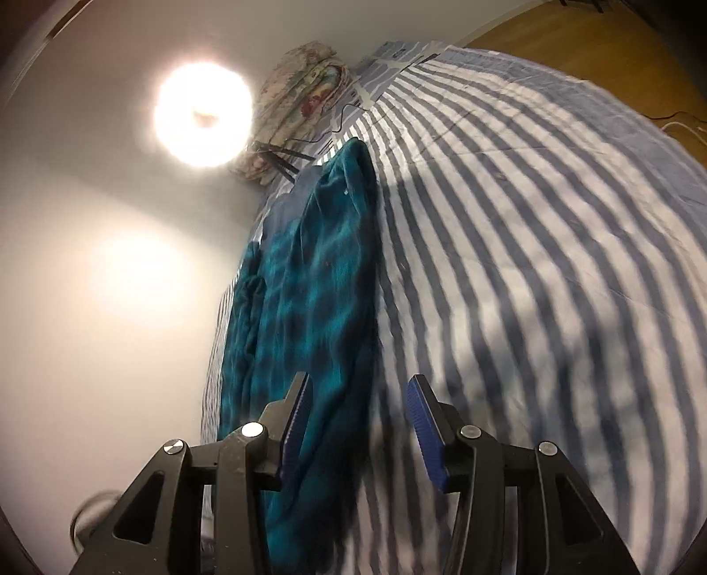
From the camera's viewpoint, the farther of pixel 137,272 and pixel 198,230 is pixel 198,230.
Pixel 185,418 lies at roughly 0.68 m from the camera.
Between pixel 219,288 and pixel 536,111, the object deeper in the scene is pixel 219,288.
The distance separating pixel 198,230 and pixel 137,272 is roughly 0.33 m.
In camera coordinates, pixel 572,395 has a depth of 0.09 m.
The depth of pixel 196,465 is 0.06 m.
